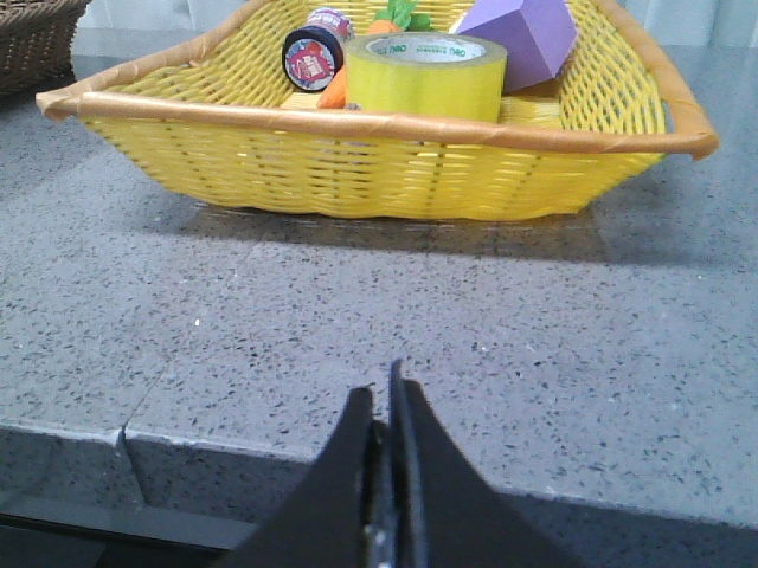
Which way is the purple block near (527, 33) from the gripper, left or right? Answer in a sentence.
With respect to the fingers, the purple block near (527, 33) is located on the right.
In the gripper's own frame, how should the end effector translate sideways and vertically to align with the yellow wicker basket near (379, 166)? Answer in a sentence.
Aligning the claw with the yellow wicker basket near (379, 166) in the tool frame takes 0.2 centimeters left and 2.2 centimeters up.
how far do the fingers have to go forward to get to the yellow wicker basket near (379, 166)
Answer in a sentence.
The gripper's remaining advance to be level with the yellow wicker basket near (379, 166) is 16.7 centimeters.
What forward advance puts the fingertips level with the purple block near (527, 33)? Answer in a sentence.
Along the gripper's pointing direction, the purple block near (527, 33) lies ahead of the fingertips by 34.4 centimeters.
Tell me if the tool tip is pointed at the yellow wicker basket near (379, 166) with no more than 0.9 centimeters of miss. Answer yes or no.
No.
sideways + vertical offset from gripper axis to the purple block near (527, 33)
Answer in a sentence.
To center the purple block near (527, 33) on the tool axis, the gripper moves 10.1 centimeters right and 8.2 centimeters up.
